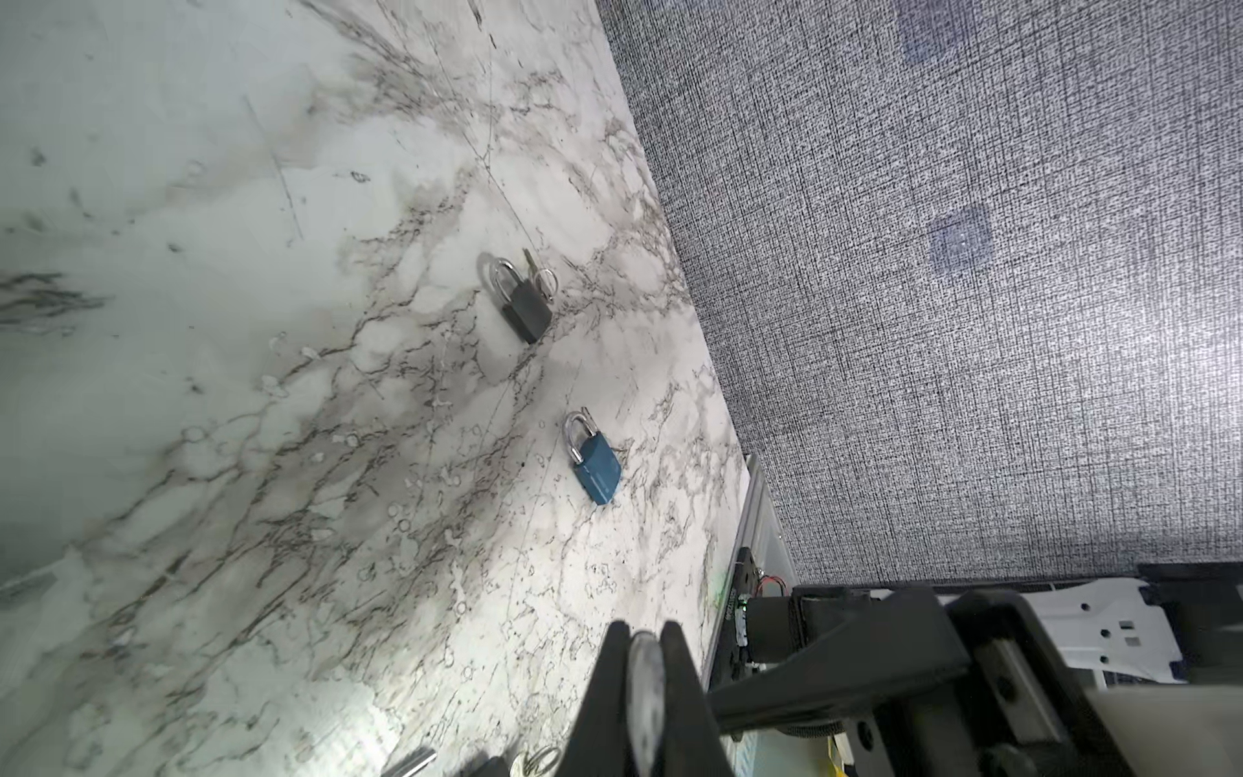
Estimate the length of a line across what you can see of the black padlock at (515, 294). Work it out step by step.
True size ≈ 5.1 cm
Edge pixels: (495, 264), (542, 333)
Size in the image = √((542 - 495)² + (333 - 264)²) = 83 px
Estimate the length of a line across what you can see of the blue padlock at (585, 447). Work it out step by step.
True size ≈ 6.2 cm
Edge pixels: (567, 415), (612, 495)
Size in the image = √((612 - 567)² + (495 - 415)²) = 92 px
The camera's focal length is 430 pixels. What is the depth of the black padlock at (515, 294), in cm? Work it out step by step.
Depth = focal length × true size / size in the image = 430 × 5.1 / 83 = 26.4 cm
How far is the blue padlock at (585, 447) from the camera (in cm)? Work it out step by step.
Depth = focal length × true size / size in the image = 430 × 6.2 / 92 = 29.0 cm
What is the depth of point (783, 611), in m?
0.46
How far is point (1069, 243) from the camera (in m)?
0.52
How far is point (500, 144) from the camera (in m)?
0.31
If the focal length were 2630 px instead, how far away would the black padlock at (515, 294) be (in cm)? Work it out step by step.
Depth = focal length × true size / size in the image = 2630 × 5.1 / 83 = 161.6 cm
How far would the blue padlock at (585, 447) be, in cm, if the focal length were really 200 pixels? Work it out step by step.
Depth = focal length × true size / size in the image = 200 × 6.2 / 92 = 13.5 cm
